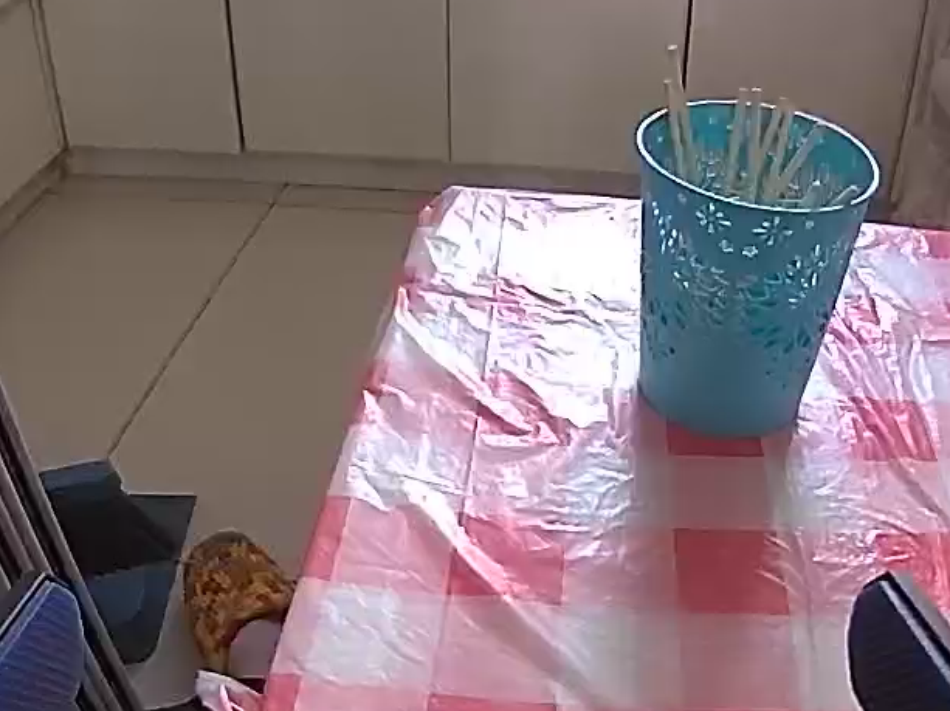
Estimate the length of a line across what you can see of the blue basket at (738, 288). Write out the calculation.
True span ≈ 10.7 cm
Edges: (642, 274), (843, 274)
Apparent span = 843 − 642 = 201 px
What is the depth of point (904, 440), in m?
0.52
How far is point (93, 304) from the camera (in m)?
1.40
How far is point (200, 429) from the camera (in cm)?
117.1
